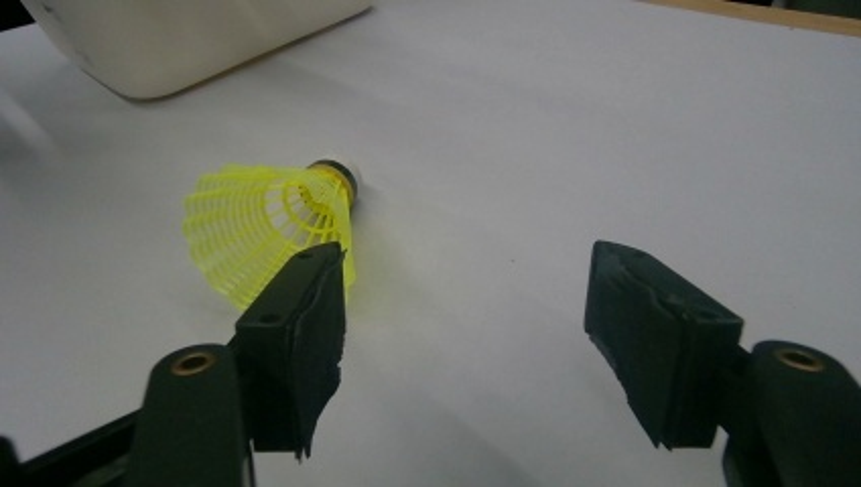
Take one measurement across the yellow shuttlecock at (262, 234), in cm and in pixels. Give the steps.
Physical size ≈ 5.9 cm
Endpoints: (188, 238), (350, 231)
Apparent size = √((350 - 188)² + (238 - 231)²) = 162 px
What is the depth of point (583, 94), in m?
0.278
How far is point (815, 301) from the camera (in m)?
0.163
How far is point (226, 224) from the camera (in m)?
0.168
